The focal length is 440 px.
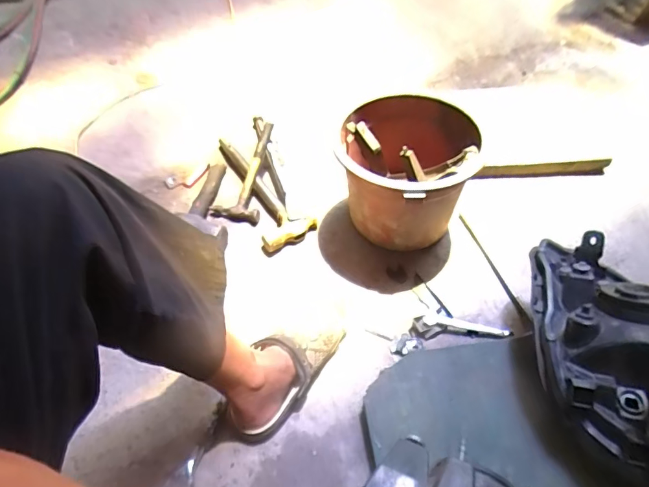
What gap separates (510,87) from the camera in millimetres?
1246

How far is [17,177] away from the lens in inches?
14.25

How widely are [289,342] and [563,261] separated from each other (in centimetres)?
45.2

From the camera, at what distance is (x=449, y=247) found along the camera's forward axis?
875 millimetres

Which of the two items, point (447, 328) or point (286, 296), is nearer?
point (447, 328)

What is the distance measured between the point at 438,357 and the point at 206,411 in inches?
14.74

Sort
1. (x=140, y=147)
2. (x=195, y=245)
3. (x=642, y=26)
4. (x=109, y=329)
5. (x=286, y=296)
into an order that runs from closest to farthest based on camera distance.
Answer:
1. (x=109, y=329)
2. (x=195, y=245)
3. (x=286, y=296)
4. (x=140, y=147)
5. (x=642, y=26)

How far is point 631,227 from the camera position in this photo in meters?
0.898

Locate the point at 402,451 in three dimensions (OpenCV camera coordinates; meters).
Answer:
(0.083, 0.221, 0.467)

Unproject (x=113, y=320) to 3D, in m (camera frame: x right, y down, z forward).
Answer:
(-0.217, 0.079, 0.451)

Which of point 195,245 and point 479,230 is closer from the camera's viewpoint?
point 195,245

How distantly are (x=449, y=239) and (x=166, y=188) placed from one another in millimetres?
625

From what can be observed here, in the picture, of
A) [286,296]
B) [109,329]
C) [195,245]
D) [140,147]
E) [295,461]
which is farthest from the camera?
[140,147]

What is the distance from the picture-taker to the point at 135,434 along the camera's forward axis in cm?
67.7

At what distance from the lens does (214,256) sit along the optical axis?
57.8 centimetres

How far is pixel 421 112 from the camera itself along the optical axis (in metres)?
0.849

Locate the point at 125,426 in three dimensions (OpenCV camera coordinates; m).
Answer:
(-0.311, 0.286, 0.686)

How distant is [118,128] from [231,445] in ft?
2.631

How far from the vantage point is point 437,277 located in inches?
33.15

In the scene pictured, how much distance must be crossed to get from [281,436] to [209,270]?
0.287 metres

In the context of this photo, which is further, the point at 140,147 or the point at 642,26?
the point at 642,26

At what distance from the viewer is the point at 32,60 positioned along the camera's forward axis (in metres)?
1.097

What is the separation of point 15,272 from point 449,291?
2.196 ft
